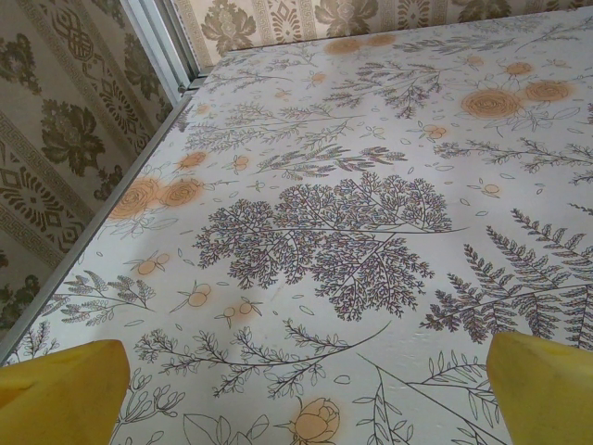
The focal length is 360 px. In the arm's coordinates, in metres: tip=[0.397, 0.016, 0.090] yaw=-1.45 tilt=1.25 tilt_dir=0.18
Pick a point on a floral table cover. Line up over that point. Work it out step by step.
Floral table cover: pixel (361, 206)
Going straight down, the gripper lands at: (339, 435)
Gap right in the picture: about 0.025 m
Gap up in the picture: about 0.125 m
Picture right, in the arm's axes = (cos(yaw), sin(yaw)) = (cos(-1.45), sin(-1.45)) = (0.121, -0.993)
Picture up, in the arm's axes = (-sin(yaw), cos(yaw)) = (0.993, 0.121)
Move = gap right * picture right + gap up * picture up = 0.025 * (0.121, -0.993) + 0.125 * (0.993, 0.121) = (0.127, -0.010) m
Goal = tip + move = (0.397, 0.016) + (0.127, -0.010) = (0.524, 0.006) m
Length of the move = sqrt(0.127^2 + (-0.010)^2) = 0.127 m
Already lined up (within 0.02 m)? 0.127 >= 0.02, so no
